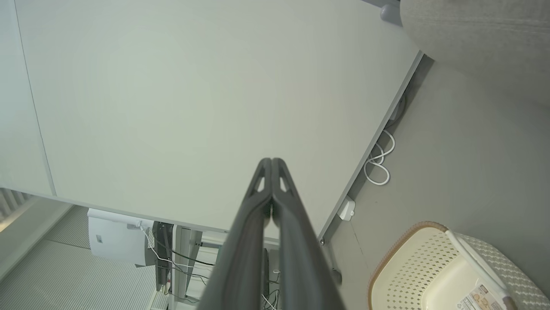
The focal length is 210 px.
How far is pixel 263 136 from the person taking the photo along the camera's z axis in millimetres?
737

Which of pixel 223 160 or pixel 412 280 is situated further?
pixel 223 160

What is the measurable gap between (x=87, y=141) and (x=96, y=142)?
1.18 inches

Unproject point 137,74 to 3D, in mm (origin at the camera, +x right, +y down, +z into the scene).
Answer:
(-407, -238, 616)

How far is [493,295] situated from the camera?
36.5cm

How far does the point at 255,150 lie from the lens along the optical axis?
0.76 metres

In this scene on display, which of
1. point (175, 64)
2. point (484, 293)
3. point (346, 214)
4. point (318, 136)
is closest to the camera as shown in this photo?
point (484, 293)

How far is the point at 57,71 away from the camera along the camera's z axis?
0.59 meters

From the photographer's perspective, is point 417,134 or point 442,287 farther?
point 417,134

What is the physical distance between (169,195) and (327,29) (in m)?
0.82

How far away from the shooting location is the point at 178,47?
587 millimetres

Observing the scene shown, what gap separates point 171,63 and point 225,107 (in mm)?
198

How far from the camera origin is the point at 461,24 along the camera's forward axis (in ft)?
0.69

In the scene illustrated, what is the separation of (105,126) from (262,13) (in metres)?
0.62

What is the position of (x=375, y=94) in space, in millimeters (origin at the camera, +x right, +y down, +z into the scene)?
(333, -196, 679)

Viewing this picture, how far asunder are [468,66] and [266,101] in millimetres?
506

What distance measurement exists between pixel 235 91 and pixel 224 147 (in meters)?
0.20

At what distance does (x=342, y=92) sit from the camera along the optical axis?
67.3 centimetres

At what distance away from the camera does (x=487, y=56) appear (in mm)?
204

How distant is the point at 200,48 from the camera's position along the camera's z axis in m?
0.59

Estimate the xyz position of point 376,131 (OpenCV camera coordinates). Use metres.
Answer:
(0.369, -0.080, 0.744)

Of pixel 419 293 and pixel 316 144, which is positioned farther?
pixel 316 144

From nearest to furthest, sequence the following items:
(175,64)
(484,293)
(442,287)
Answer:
1. (484,293)
2. (442,287)
3. (175,64)
